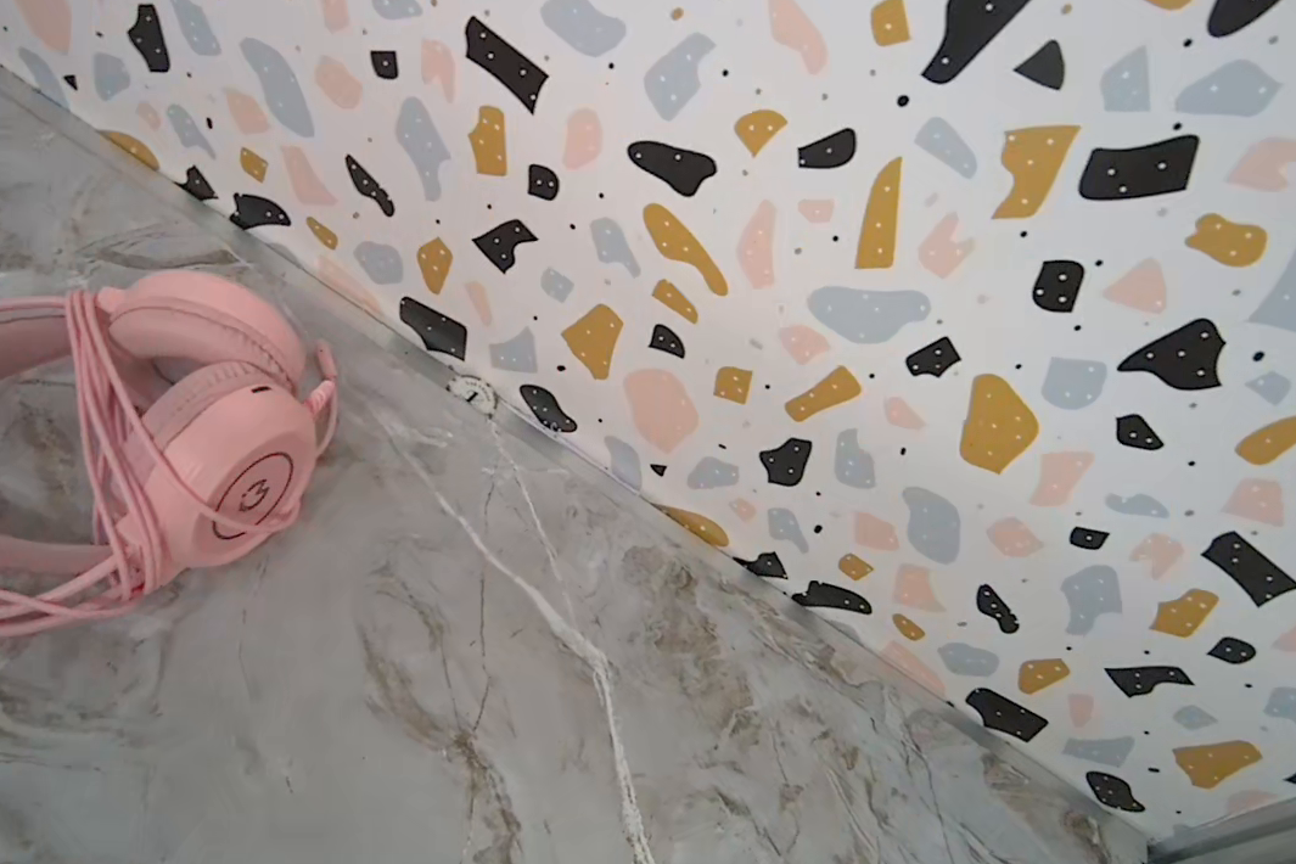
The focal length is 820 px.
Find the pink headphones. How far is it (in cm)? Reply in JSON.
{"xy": [202, 454], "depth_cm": 38.3}
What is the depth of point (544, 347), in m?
0.578
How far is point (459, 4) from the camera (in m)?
0.452
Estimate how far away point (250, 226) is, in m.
0.614
